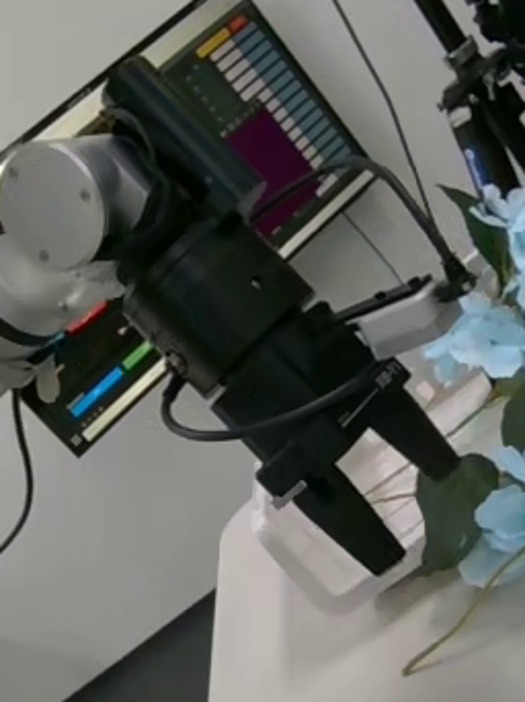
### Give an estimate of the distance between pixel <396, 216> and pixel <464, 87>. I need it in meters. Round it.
About 1.3 metres

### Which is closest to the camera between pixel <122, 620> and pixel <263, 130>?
Pixel <263, 130>

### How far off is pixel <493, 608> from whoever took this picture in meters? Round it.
About 0.5 metres

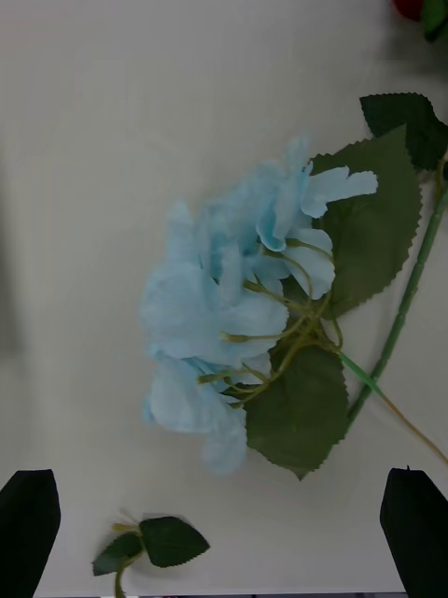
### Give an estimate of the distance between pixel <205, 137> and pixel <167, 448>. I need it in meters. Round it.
About 0.2 metres

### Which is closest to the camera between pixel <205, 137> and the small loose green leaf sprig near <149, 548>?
Pixel <205, 137>

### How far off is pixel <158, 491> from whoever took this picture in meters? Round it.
About 0.3 metres

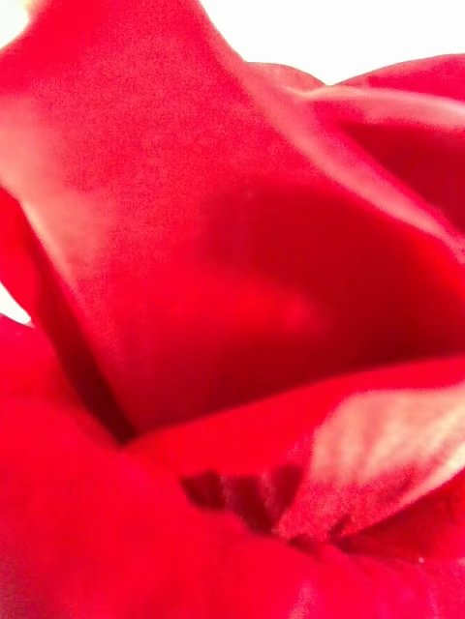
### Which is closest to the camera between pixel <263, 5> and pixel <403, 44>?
Pixel <263, 5>

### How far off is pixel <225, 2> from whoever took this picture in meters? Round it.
About 0.2 metres

